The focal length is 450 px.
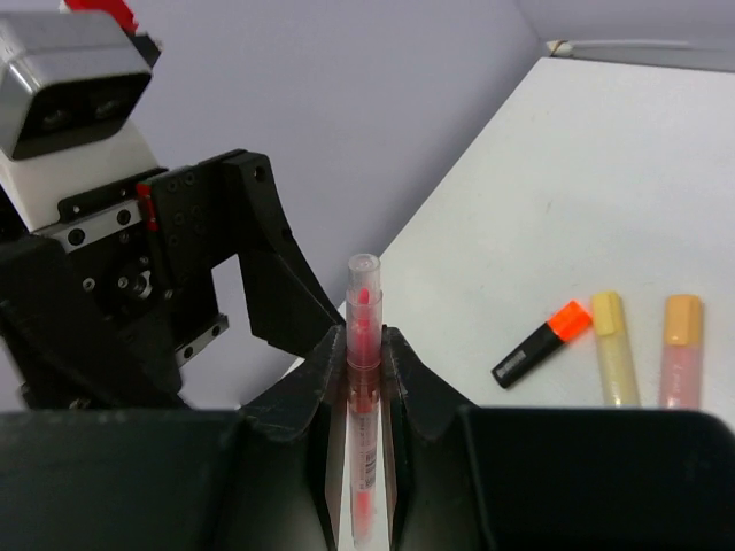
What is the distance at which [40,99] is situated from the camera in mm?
130

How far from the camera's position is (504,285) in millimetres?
495

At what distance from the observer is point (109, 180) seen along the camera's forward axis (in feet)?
0.566

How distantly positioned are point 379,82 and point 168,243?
486mm

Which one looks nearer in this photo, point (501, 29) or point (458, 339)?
point (458, 339)

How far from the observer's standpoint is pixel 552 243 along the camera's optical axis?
0.476 metres

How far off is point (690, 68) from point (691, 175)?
0.462 ft

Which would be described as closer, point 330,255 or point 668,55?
point 668,55

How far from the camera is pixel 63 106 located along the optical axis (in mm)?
138

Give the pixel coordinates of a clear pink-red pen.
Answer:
(364, 346)

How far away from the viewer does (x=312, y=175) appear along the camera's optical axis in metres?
0.618

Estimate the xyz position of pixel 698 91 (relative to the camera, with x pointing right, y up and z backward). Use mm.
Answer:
(330, 180, -440)

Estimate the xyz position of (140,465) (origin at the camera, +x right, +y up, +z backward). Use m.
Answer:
(-0.015, -0.013, -0.031)

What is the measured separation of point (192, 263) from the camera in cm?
20.1

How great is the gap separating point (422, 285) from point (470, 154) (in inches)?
8.19

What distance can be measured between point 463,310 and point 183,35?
0.436m

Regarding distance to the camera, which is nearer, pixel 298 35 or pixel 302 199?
pixel 298 35

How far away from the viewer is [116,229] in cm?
17.0
